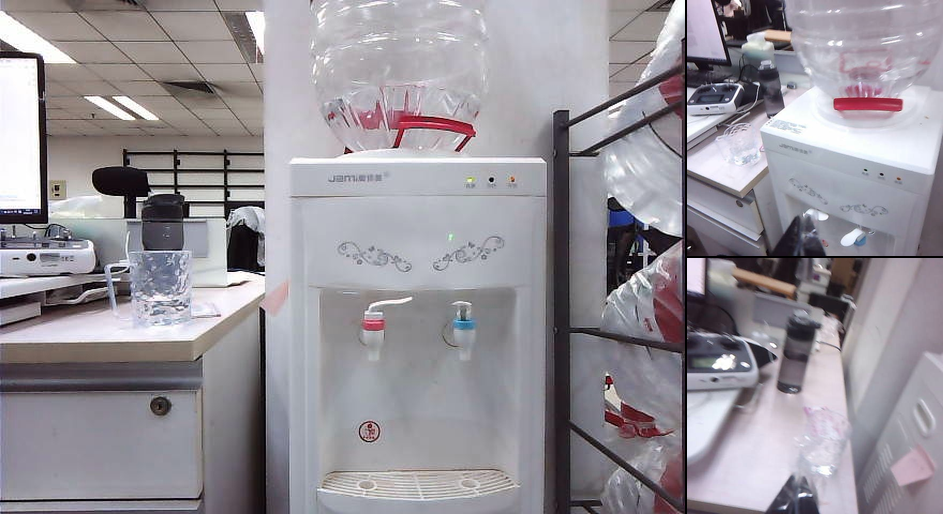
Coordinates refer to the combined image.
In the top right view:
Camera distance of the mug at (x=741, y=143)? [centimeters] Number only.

75.6

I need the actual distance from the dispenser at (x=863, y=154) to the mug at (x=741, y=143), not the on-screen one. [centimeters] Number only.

49.8

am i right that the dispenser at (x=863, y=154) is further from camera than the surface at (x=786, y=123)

Nope.

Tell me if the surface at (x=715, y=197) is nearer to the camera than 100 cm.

Yep.

